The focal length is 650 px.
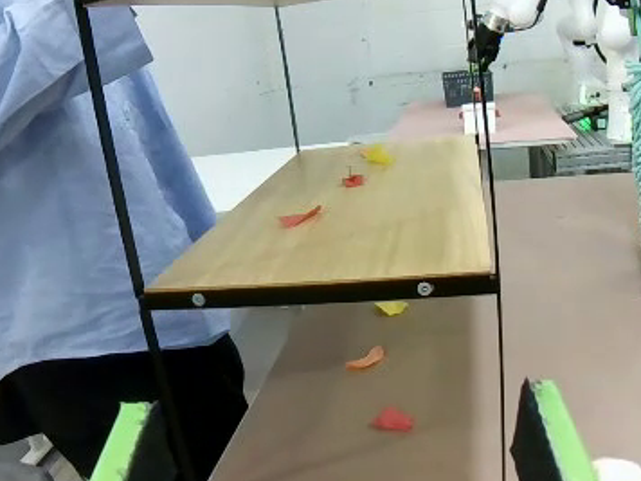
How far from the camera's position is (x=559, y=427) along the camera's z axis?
0.390 feet

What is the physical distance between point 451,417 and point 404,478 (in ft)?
0.261

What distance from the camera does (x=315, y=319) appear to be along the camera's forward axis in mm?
675

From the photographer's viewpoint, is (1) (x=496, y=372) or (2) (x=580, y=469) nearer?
(2) (x=580, y=469)

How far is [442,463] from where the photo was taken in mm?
430

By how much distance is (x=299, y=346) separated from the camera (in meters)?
0.623

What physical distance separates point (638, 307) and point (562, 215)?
1.003ft

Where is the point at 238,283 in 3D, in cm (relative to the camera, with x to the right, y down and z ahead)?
(-4.5, 2.4, 35.9)

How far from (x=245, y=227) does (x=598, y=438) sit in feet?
0.974

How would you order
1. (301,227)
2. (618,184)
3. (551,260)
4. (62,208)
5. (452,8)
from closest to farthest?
(301,227), (62,208), (551,260), (618,184), (452,8)

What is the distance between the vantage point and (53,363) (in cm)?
54.4

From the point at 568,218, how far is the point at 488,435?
500mm

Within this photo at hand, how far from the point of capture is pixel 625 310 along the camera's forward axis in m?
0.593

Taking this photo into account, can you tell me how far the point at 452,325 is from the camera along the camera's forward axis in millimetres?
621

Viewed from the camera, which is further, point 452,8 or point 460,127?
point 452,8

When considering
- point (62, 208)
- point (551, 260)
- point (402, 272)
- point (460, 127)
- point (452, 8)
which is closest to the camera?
point (402, 272)

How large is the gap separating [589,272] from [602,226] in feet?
0.528

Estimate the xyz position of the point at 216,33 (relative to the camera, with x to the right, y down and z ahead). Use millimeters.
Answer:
(-452, -911, 2749)

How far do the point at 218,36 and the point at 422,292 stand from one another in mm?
2659

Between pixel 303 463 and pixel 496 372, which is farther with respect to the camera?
pixel 496 372

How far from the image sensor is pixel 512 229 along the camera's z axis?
0.857 m

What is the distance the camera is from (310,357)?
0.602 meters

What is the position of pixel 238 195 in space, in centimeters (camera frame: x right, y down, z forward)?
(-16.1, -8.8, 127.7)
